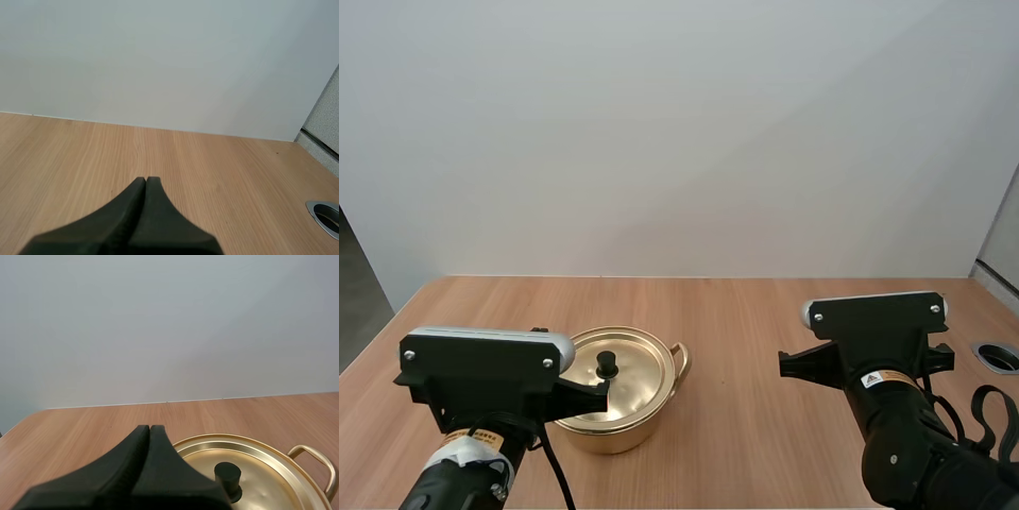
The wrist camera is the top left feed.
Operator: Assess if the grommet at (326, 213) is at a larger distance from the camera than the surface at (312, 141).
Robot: No.
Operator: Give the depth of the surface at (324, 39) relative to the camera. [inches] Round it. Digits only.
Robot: 16
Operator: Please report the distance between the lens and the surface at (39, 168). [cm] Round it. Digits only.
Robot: 30
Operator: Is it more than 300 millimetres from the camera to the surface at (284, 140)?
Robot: Yes.
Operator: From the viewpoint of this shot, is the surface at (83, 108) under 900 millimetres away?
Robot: Yes.
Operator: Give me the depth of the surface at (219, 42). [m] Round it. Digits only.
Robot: 0.37
